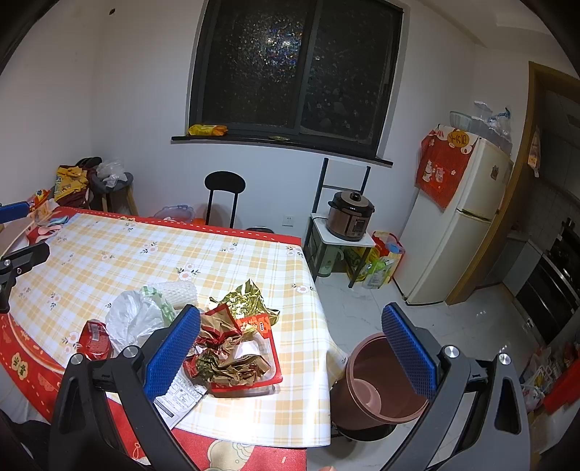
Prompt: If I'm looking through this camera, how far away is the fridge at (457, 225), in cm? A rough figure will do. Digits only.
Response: 114

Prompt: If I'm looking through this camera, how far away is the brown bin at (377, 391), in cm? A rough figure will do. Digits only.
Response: 59

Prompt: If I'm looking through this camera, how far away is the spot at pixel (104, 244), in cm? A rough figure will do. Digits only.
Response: 59

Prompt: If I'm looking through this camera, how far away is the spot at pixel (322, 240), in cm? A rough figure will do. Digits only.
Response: 140

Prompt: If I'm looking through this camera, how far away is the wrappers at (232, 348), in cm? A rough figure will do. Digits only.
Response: 33

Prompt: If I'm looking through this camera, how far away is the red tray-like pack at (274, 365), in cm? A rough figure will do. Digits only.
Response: 34

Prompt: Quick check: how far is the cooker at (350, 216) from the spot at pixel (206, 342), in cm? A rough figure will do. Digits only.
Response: 114

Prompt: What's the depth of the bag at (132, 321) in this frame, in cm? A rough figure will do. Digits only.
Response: 28

